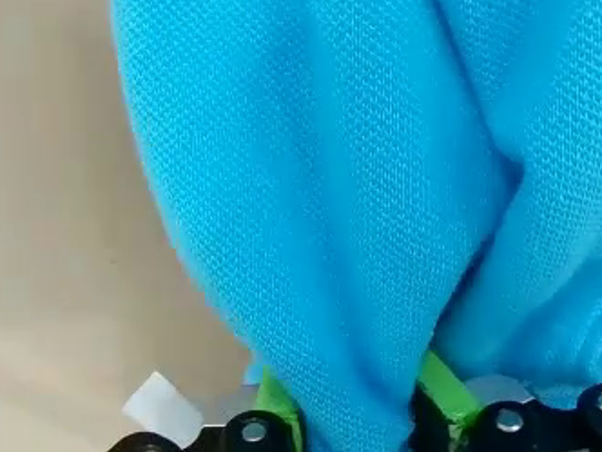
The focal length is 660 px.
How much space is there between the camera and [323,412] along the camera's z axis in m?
0.11

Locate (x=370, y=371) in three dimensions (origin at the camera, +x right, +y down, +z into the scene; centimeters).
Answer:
(1.2, 2.6, 11.6)

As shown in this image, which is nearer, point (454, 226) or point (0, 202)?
point (454, 226)

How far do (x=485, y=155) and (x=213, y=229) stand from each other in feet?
0.15

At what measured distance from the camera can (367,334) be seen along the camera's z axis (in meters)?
0.11

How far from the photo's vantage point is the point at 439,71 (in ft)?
0.32

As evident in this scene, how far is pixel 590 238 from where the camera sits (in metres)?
0.10

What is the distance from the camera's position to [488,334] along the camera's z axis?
122 mm

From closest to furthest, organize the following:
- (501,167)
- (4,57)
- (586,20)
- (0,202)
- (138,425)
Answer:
(586,20) < (501,167) < (4,57) < (0,202) < (138,425)

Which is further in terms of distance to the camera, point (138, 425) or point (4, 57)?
point (138, 425)

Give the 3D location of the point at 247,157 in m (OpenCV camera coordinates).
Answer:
(-0.009, -0.011, 0.104)

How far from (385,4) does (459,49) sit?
14 mm

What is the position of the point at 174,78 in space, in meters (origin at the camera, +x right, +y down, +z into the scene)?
(-0.020, -0.022, 0.098)

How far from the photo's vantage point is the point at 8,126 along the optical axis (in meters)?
0.15

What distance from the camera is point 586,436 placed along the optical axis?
0.323ft

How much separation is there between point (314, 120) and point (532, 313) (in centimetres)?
5.4

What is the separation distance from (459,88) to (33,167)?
0.11 meters

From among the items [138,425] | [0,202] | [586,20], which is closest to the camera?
[586,20]

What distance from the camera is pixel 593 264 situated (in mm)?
109

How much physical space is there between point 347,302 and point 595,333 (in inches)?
2.00

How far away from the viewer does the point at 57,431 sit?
8.58 inches

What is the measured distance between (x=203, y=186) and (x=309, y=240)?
0.77 inches

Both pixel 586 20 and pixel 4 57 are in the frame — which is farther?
pixel 4 57
